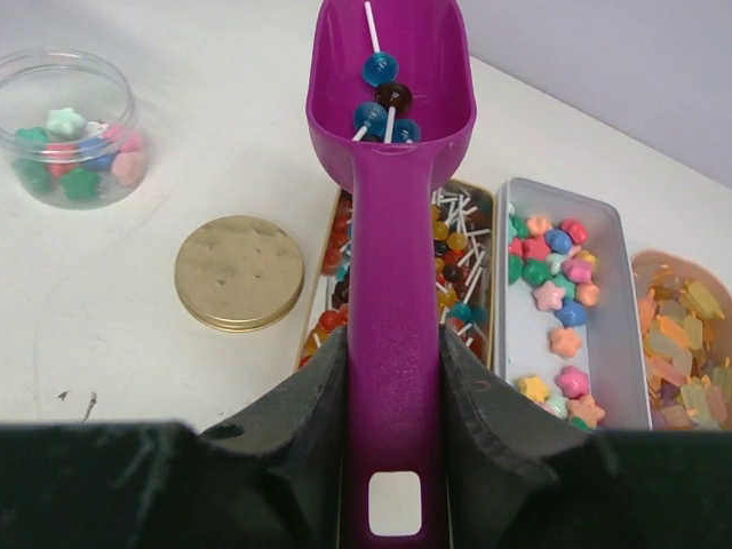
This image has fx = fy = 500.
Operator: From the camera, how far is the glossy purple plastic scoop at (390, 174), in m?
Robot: 0.141 m.
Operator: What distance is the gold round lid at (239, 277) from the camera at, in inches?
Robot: 12.9 in.
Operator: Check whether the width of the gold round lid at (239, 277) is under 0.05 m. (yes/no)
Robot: No.
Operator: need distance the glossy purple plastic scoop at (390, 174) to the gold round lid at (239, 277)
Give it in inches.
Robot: 8.5 in.
